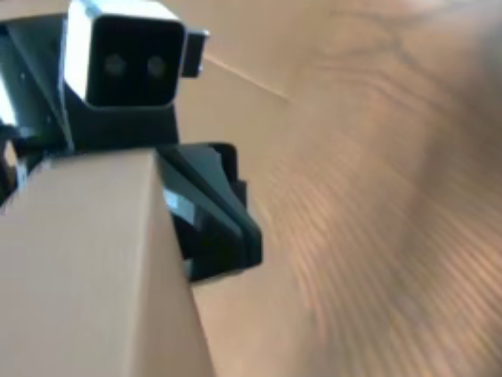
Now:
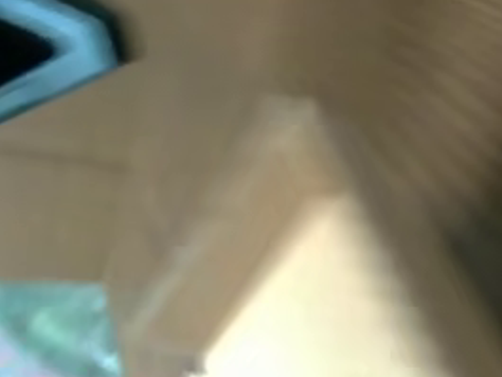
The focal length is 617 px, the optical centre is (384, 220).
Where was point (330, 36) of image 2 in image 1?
[356, 269]
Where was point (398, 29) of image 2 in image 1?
[404, 282]
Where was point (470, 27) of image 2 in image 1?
[454, 301]
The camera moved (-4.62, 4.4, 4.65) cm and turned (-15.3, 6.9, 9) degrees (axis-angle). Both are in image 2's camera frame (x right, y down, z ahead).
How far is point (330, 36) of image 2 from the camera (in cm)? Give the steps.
Same point in image 1: (356, 269)
Lens distortion: small
Corrected for the turn = (356, 269) rotated by (15.3, -6.9, -9) degrees = (275, 113)
Shift in y = 113 − 36 = 77 px
Pixels from centre = 113 − 220 = -107 px
Depth = (focal length × move down − pixels from centre × move ahead) ÷ shift = (617 × 4.4 − (-107) × 4.65) ÷ 77 = (2714.8 − (-497.55)) ÷ 77 = 3212.35 ÷ 77 = 41.7 cm
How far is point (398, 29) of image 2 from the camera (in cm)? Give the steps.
Same point in image 1: (404, 282)
Lens distortion: small
Corrected for the turn = (404, 282) rotated by (15.3, -6.9, -9) degrees = (326, 118)
Shift in y = 118 − 29 = 89 px
Pixels from centre = 118 − 220 = -102 px
Depth = (focal length × move down − pixels from centre × move ahead) ÷ shift = (617 × 4.4 − (-102) × 4.65) ÷ 89 = (2714.8 − (-474.3)) ÷ 89 = 3189.1 ÷ 89 = 35.8 cm
